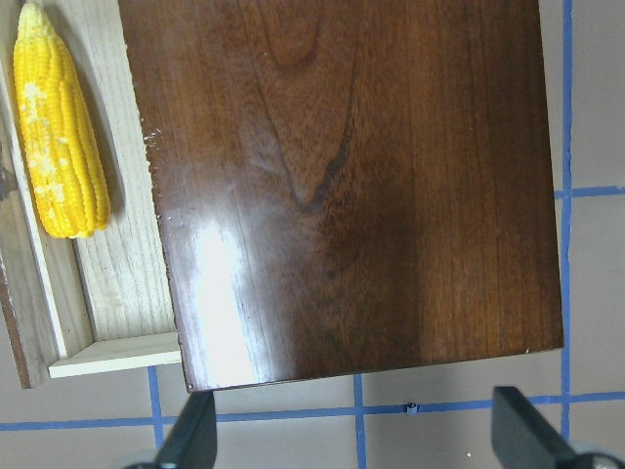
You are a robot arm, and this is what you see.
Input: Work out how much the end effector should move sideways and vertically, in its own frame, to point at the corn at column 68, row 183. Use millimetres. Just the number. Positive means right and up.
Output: [-199, 77]
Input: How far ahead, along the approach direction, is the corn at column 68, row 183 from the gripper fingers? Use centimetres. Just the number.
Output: 18.9
